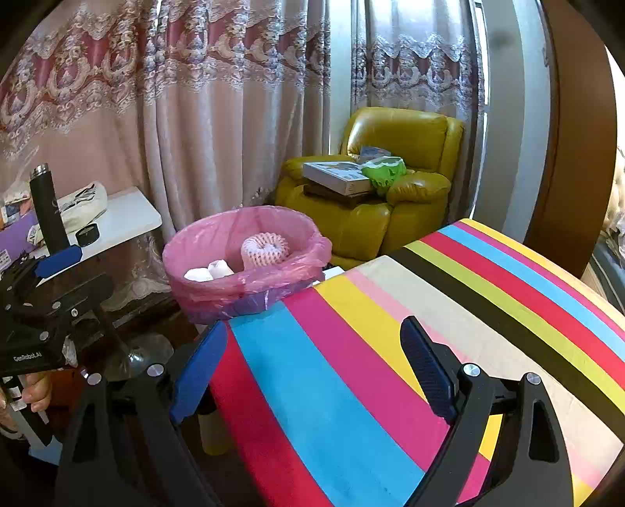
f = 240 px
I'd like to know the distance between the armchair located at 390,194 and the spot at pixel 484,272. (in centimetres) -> 78.2 centimetres
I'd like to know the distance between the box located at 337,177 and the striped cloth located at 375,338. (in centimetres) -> 95.1 centimetres
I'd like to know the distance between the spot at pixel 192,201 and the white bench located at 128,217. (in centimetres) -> 61.0 centimetres
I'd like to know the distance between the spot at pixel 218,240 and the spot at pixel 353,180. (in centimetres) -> 79.0 centimetres
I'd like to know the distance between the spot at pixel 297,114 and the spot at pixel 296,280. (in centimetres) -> 146.0 centimetres
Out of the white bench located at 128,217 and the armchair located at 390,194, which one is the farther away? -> the armchair
